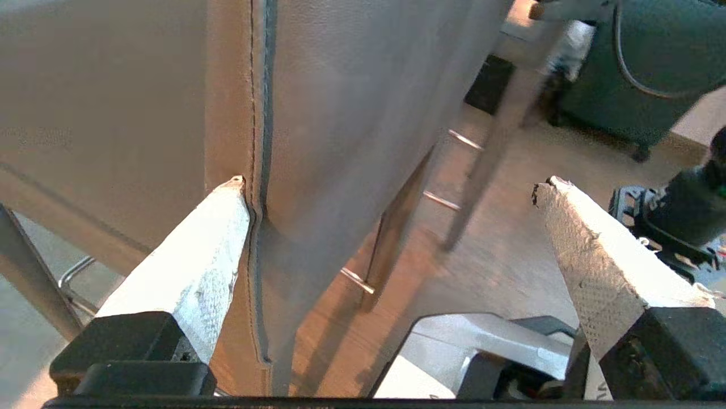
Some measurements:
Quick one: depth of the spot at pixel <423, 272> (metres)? 1.021
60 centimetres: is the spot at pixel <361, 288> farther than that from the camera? Yes.
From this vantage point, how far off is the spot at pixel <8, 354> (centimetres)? 65.0
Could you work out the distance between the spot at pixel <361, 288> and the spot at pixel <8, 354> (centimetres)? 69.4
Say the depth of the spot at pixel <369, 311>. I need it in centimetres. 89.9
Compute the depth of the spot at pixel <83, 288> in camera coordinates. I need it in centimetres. 78.2
